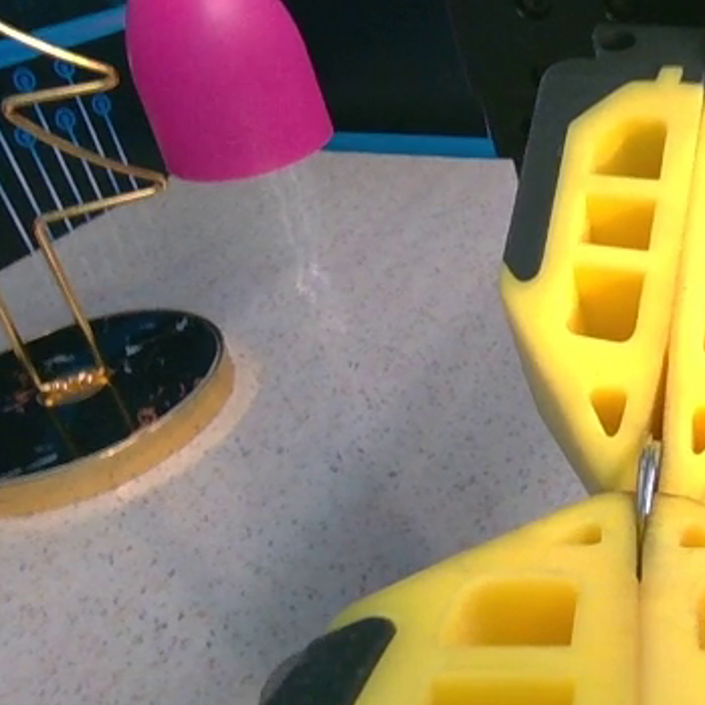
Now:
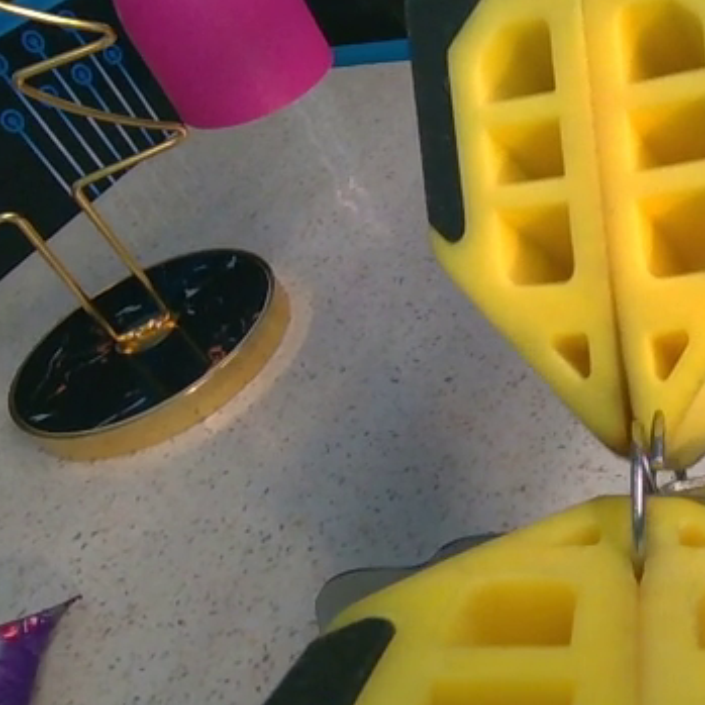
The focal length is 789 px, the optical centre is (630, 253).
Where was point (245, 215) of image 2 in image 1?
[204, 280]
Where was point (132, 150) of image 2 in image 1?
[100, 196]
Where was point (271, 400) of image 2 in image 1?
[196, 475]
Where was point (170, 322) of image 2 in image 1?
[103, 378]
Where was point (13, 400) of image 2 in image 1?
out of view
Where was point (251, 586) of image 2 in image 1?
[132, 682]
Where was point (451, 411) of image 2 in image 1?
[390, 508]
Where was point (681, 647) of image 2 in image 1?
on the gripper
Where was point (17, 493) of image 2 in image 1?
out of view
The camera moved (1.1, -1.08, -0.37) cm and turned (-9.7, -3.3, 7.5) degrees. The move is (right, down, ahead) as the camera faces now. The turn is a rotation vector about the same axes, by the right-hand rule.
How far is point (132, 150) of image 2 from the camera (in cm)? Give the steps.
Same point in image 1: (100, 196)
Lens distortion: too large to triangulate
Depth by eye ≈ 70.1 cm
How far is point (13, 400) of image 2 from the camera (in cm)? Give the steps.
Same point in image 1: out of view, so can't triangulate
Depth by eye ≈ 43.9 cm
